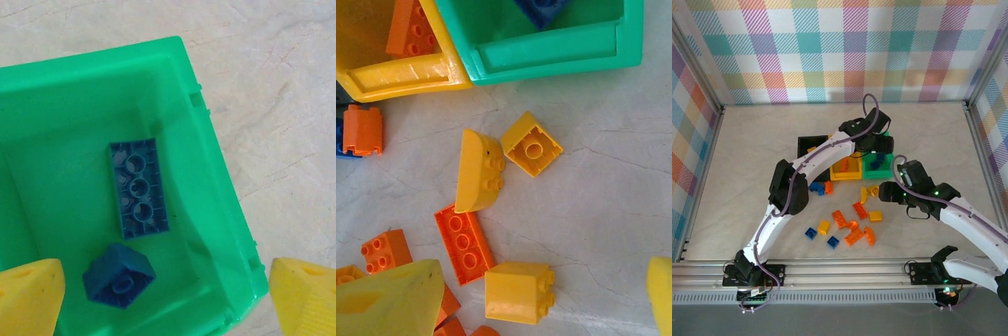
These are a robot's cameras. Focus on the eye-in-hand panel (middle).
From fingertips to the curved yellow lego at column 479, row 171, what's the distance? Distance is 0.120 m.
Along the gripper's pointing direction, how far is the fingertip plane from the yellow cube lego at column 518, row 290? 0.060 m or so.
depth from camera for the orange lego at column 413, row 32 Around 0.228 m.
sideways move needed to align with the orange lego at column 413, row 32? Around 0.108 m to the left.
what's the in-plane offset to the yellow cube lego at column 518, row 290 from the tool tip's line Adjust 0.016 m to the left and 0.082 m down.
